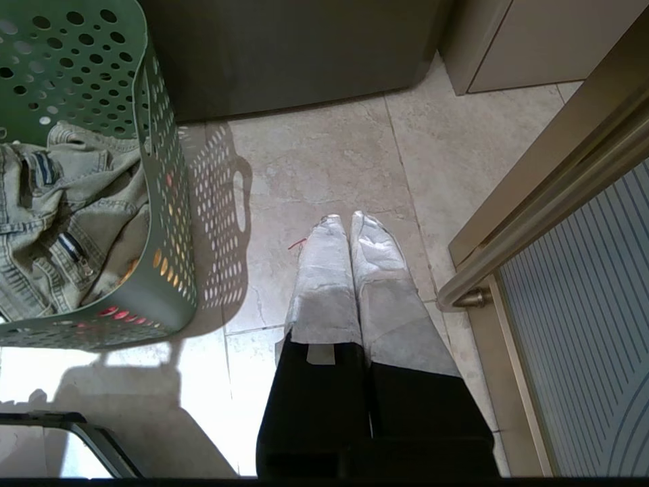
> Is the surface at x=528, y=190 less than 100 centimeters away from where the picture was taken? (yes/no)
yes
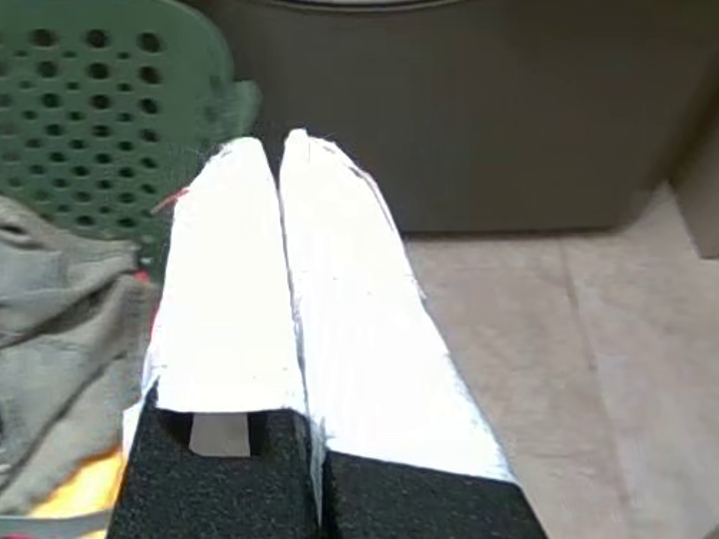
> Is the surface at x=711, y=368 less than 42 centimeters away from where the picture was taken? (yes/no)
no
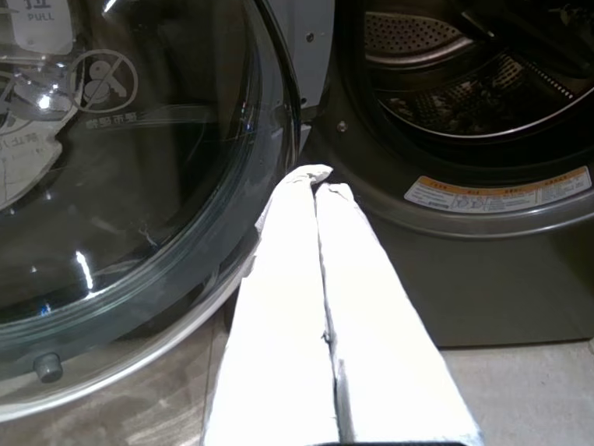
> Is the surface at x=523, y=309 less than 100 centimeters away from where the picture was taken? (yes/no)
yes
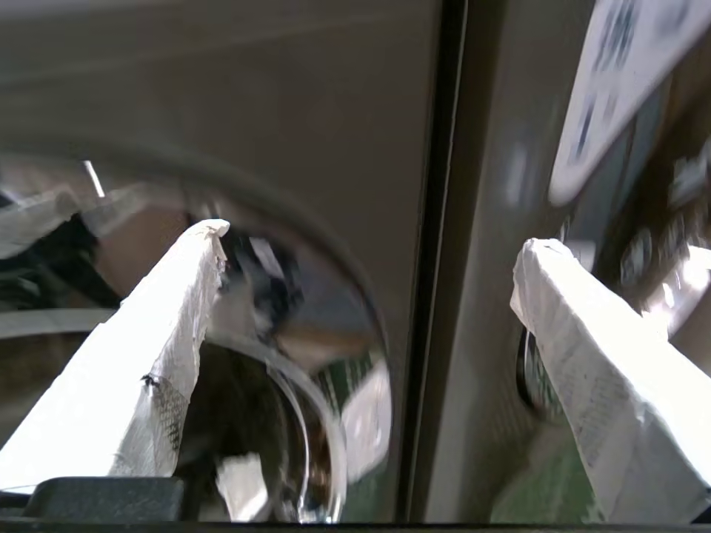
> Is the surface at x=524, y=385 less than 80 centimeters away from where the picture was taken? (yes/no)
yes
